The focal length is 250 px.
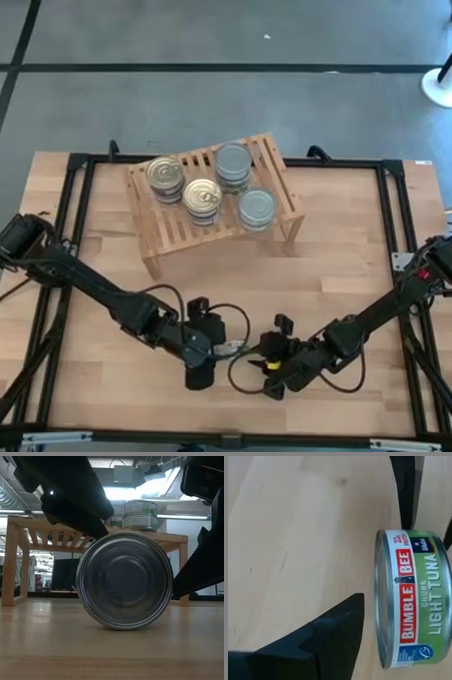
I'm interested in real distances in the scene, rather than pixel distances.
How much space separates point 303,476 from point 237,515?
6.7cm

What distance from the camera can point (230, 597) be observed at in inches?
8.07

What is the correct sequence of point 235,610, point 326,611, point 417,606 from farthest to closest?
point 235,610, point 417,606, point 326,611

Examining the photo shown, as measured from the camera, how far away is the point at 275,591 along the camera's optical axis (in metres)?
0.20

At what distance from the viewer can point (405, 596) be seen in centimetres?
12.0

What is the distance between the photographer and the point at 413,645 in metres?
0.12

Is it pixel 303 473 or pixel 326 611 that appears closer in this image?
pixel 326 611

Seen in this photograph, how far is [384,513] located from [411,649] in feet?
0.44

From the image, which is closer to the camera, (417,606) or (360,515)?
(417,606)

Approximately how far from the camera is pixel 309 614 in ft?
0.64

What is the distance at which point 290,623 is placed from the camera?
19.4 centimetres

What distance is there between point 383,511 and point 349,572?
0.07m

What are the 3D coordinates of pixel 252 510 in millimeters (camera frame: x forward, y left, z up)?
(231, 74, 50)

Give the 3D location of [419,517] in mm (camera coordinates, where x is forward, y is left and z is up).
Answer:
(219, -74, 47)

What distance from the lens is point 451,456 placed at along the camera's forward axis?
9.50 inches

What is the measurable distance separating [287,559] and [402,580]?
0.12 metres

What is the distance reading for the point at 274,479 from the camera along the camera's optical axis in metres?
0.24

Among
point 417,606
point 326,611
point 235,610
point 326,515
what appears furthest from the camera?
point 326,515

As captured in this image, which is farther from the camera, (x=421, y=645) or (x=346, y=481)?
(x=346, y=481)

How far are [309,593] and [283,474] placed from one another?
4.71 inches

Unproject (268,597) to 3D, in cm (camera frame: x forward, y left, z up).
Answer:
(20.2, 5.3, -2.2)

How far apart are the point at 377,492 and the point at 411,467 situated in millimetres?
84

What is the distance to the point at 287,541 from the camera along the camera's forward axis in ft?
0.72
